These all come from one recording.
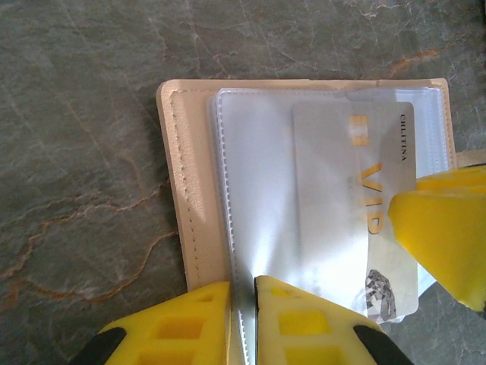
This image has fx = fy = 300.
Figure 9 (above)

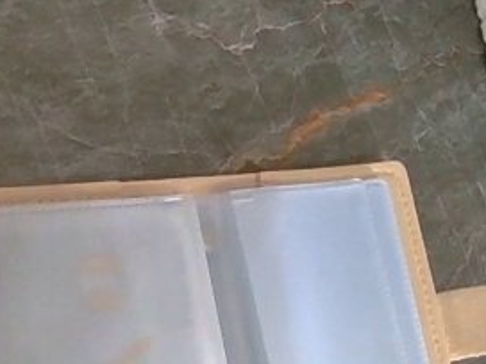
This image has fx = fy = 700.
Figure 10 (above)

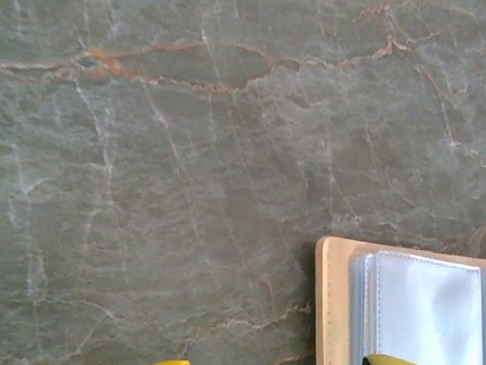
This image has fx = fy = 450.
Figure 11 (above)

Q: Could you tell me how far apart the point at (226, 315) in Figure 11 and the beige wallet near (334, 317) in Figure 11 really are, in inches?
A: About 1.3 inches apart.
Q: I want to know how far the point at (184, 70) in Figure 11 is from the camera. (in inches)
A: It's roughly 5.7 inches from the lens.
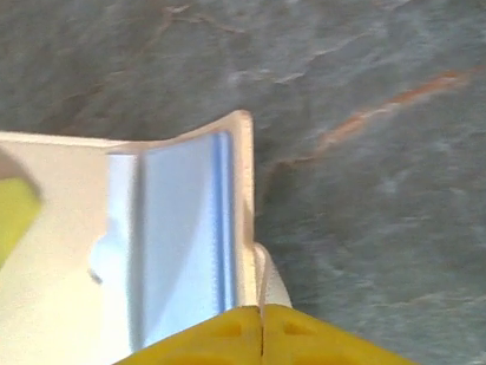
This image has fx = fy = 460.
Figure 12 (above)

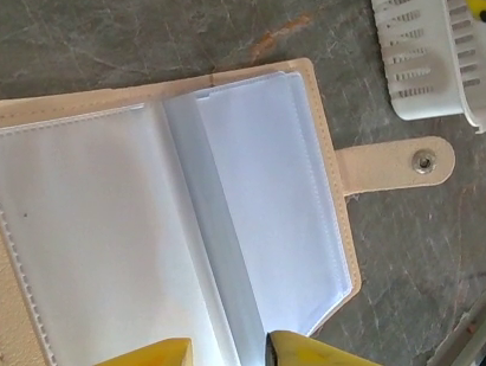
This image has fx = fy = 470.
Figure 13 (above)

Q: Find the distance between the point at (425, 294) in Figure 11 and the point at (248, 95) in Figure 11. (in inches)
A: It comes to 3.6 inches.
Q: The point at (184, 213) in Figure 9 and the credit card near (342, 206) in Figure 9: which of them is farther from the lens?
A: The credit card near (342, 206) in Figure 9, I'd say.
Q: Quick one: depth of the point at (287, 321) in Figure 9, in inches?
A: About 2.7 inches from the camera.
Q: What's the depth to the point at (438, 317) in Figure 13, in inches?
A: Roughly 11.2 inches from the viewpoint.
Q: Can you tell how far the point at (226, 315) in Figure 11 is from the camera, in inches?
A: I'd say 5.2 inches.
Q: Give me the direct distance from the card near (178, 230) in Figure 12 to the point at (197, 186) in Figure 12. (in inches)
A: It's about 0.8 inches.
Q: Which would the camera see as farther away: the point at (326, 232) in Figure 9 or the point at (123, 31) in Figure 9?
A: The point at (326, 232) in Figure 9 is further away.
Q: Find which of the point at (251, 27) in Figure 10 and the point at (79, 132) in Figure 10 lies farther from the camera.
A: The point at (251, 27) in Figure 10, it's more distant.
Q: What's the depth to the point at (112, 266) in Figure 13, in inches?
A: I'd estimate 4.5 inches.
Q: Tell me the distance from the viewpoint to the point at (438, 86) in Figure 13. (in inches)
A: Around 9.5 inches.
